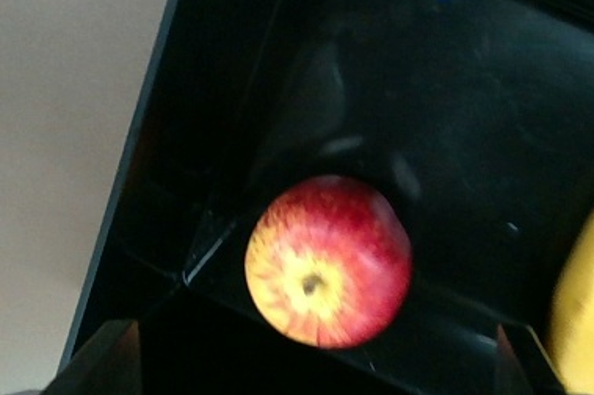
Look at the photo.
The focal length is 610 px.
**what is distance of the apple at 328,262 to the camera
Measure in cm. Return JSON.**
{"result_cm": 25.3}

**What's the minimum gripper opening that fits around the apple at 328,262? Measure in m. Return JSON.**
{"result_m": 0.072}

